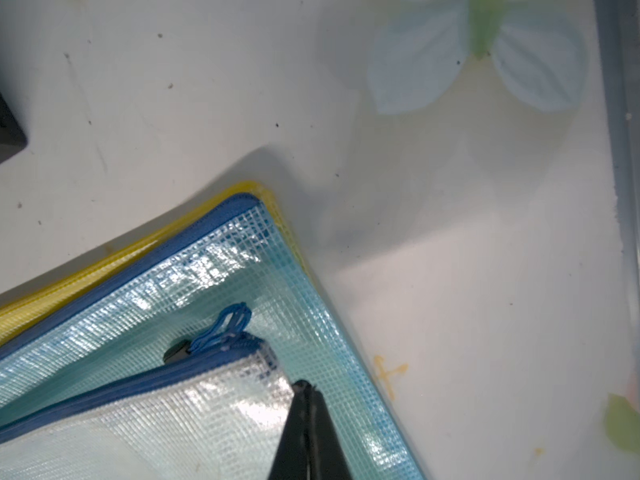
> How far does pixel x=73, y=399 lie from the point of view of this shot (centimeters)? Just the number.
12.4
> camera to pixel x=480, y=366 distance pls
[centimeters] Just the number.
14.6
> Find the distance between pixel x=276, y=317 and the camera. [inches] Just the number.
5.0
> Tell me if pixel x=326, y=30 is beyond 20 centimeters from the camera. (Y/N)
N
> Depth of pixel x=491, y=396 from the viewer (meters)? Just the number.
0.149
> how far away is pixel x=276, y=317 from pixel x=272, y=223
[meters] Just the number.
0.042
